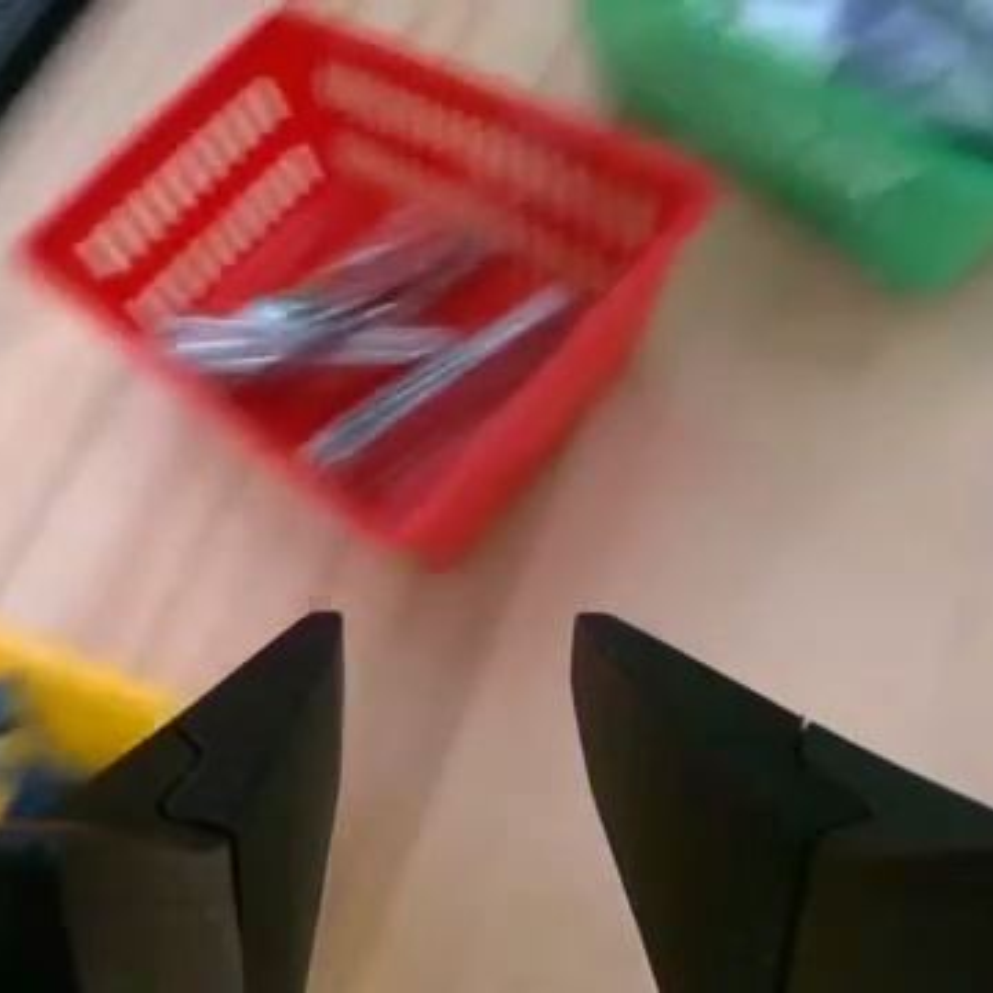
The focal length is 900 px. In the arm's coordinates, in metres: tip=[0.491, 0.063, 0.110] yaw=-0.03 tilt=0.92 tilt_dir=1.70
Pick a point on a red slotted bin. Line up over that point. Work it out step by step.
Red slotted bin: pixel (324, 133)
Where the gripper would land: (535, 841)
Offset right in the picture ≈ -0.043 m
Offset up in the picture ≈ 0.210 m
Picture right, in the arm's axes = (cos(yaw), sin(yaw)) = (cos(-0.03), sin(-0.03)) = (1.000, -0.030)
Picture up, in the arm's axes = (-sin(yaw), cos(yaw)) = (0.030, 1.000)
Move = offset right * picture right + offset up * picture up = -0.043 * (1.000, -0.030) + 0.210 * (0.030, 1.000) = (-0.037, 0.211) m
Goal = tip + move = (0.491, 0.063) + (-0.037, 0.211) = (0.454, 0.274) m
Length of the move = sqrt((-0.037)^2 + 0.211^2) = 0.214 m
Lined up before the move (within 0.02 m)? 0.214 >= 0.02, so no
